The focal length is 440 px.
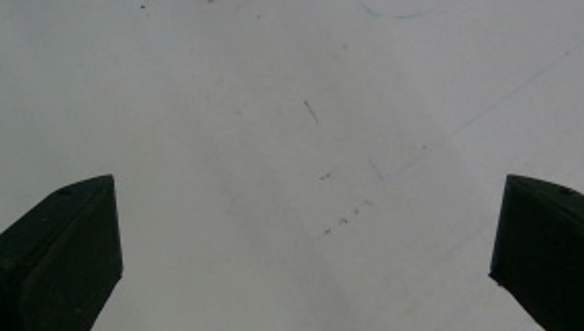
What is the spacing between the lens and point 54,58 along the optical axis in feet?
0.82

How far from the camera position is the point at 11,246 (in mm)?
63

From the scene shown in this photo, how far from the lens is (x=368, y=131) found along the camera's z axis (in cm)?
26.6

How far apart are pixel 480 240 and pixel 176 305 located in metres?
0.18

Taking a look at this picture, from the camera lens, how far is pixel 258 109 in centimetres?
25.9

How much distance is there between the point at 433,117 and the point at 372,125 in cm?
3.8

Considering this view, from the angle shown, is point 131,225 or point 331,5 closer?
point 131,225

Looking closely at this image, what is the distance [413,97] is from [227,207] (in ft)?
0.42

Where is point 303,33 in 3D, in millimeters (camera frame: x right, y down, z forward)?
(6, -79, 269)

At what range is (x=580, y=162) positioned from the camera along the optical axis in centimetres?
28.0

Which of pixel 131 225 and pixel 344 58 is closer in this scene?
pixel 131 225

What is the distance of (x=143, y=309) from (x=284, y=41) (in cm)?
17.4

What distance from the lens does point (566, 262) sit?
0.254 ft

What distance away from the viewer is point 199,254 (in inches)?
9.65

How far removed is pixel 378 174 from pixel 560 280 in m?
0.18

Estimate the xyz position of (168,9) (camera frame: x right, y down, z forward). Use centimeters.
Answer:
(-7.4, -9.3, 26.1)

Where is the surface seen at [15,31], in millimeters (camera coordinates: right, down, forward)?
(-162, -78, 248)

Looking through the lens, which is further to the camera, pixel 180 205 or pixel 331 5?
pixel 331 5

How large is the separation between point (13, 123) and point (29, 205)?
4.8cm

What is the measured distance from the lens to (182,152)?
25.1cm

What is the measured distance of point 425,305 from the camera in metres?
0.26
